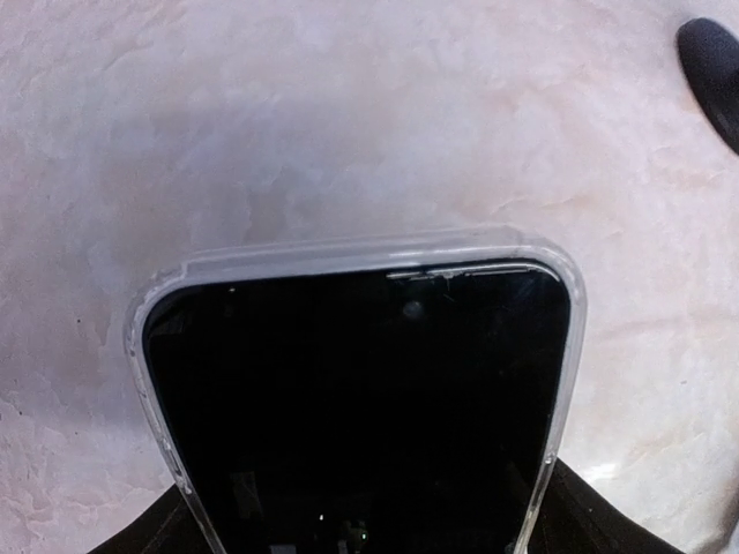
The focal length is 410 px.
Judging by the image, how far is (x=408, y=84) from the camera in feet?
0.536

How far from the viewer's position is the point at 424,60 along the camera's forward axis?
0.166 metres

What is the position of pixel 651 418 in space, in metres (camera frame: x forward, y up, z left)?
(0.162, -0.070, -0.141)

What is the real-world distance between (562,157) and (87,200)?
21.4 centimetres

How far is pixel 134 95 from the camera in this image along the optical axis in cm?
15.1

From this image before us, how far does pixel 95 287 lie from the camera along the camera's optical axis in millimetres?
143

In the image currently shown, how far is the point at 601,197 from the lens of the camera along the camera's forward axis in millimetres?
168

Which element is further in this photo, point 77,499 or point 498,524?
point 77,499

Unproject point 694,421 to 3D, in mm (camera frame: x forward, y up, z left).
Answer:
(165, -79, -178)

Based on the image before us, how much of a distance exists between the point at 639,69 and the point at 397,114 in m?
0.156

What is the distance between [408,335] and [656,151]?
19.9 centimetres

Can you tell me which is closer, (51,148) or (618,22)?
(51,148)

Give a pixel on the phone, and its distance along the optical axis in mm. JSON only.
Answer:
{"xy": [370, 405], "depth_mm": 69}

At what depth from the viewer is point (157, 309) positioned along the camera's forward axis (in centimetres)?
6.0

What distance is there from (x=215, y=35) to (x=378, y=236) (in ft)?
0.402

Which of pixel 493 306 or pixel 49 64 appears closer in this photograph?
pixel 493 306

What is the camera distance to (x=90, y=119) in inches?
5.84

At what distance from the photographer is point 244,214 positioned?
0.499ft
